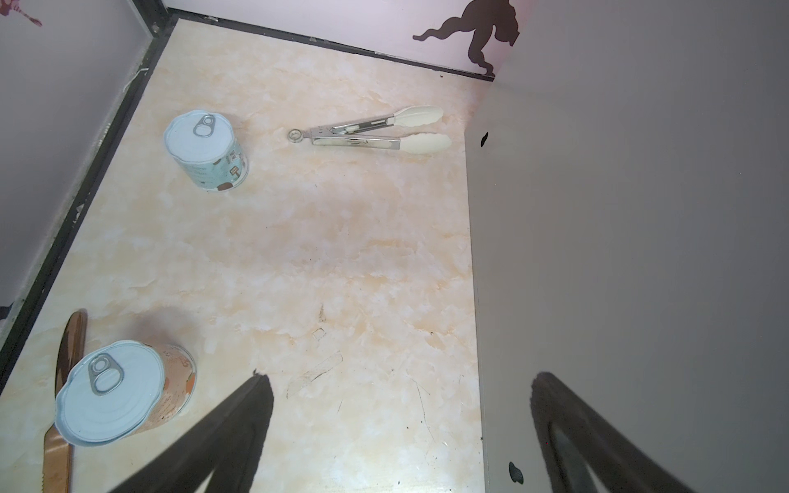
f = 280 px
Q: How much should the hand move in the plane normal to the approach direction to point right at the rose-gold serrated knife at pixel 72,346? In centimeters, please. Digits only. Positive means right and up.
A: -32.8, -13.3
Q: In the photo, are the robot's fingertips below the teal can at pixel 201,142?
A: yes
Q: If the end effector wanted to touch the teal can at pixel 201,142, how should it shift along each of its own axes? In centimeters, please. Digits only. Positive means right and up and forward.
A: -23.2, 3.1, 28.2
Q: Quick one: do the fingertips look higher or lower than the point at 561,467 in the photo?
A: higher
